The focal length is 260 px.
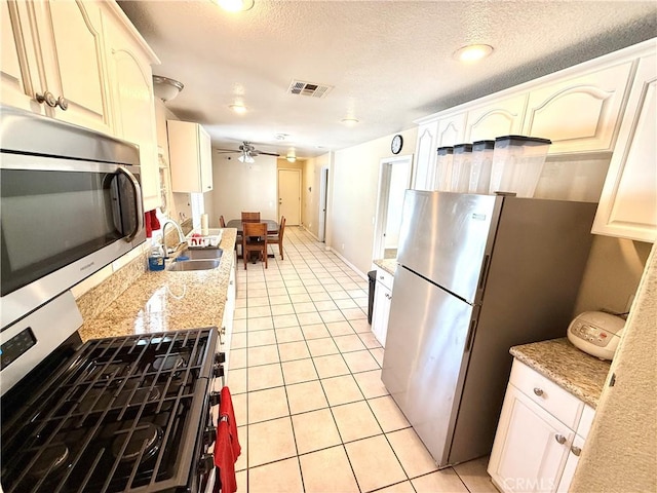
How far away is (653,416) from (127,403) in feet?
4.31

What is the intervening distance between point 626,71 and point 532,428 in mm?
1673

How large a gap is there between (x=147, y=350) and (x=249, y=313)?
235 centimetres

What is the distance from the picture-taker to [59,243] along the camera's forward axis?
0.64m

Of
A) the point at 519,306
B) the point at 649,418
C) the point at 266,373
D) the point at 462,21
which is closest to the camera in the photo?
the point at 649,418

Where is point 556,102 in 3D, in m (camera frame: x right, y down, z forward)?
(1.20, -0.76, 1.35)

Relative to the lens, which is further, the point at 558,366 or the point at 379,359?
the point at 379,359

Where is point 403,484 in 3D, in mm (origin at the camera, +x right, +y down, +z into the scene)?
(438, 1381, 1491)

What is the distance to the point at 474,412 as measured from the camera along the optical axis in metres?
1.51

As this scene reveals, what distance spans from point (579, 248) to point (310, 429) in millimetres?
1993

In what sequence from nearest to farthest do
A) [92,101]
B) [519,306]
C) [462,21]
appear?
[92,101]
[462,21]
[519,306]

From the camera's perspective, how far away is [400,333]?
192 cm

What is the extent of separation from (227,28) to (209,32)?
0.11 m

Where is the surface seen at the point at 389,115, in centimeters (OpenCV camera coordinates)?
(63, -135, 265)

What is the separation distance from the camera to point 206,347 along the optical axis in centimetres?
101

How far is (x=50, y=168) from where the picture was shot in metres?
0.60

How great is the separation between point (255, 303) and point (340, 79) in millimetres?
2866

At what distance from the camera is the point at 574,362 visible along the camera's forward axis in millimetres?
1246

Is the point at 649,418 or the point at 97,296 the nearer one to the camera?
the point at 649,418

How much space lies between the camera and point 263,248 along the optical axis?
5.04m

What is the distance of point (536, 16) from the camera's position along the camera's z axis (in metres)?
1.06

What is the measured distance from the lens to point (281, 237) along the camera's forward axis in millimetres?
5496

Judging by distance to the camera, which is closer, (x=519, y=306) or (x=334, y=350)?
(x=519, y=306)
